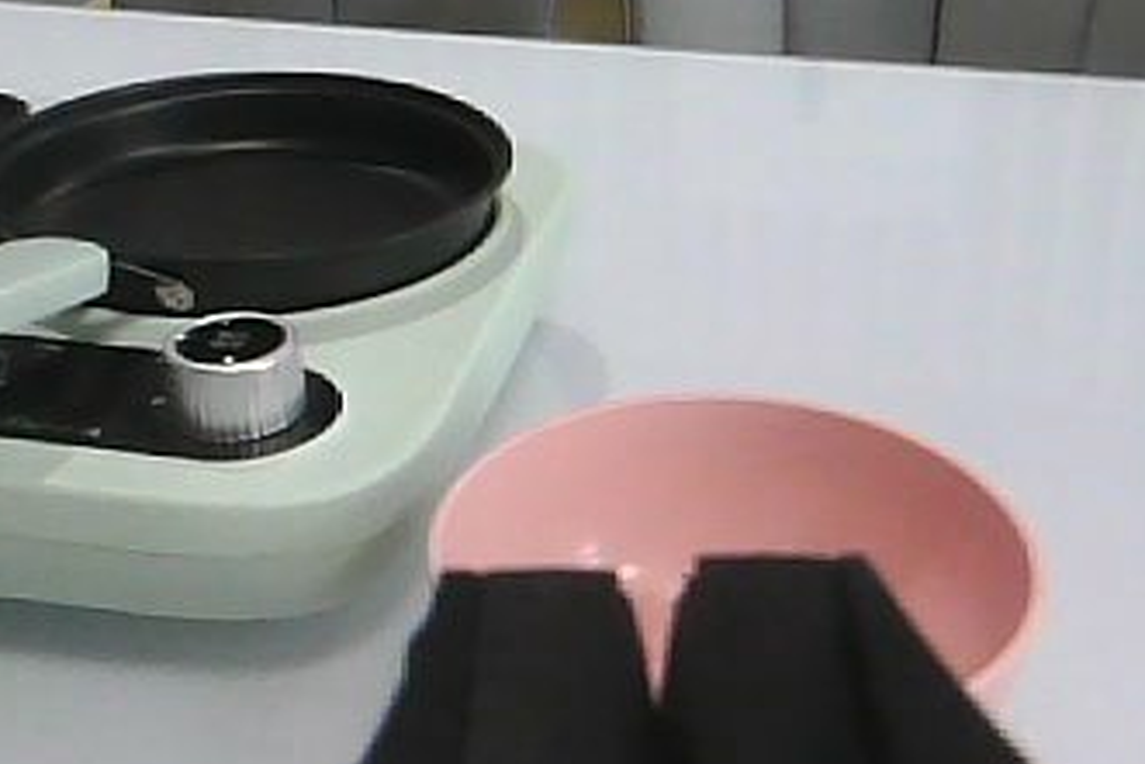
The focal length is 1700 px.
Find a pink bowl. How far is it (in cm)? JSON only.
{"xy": [638, 489], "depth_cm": 42.3}
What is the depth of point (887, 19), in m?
1.344
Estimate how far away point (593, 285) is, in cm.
63.8
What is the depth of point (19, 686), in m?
0.413
